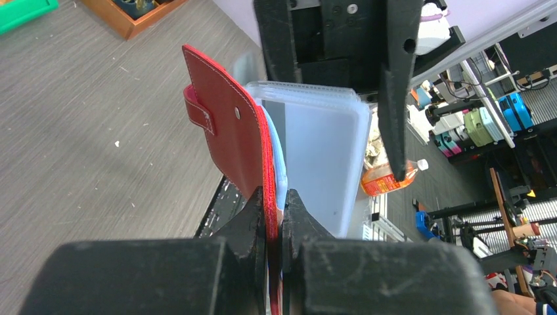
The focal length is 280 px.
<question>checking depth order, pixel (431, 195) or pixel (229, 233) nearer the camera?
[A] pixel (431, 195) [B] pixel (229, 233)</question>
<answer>[B] pixel (229, 233)</answer>
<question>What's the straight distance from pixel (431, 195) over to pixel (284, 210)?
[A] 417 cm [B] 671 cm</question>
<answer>[A] 417 cm</answer>
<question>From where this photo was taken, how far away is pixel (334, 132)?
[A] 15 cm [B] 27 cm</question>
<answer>[A] 15 cm</answer>
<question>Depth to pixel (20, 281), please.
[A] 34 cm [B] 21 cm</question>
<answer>[A] 34 cm</answer>
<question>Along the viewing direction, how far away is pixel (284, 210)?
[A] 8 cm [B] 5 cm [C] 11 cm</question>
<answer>[C] 11 cm</answer>
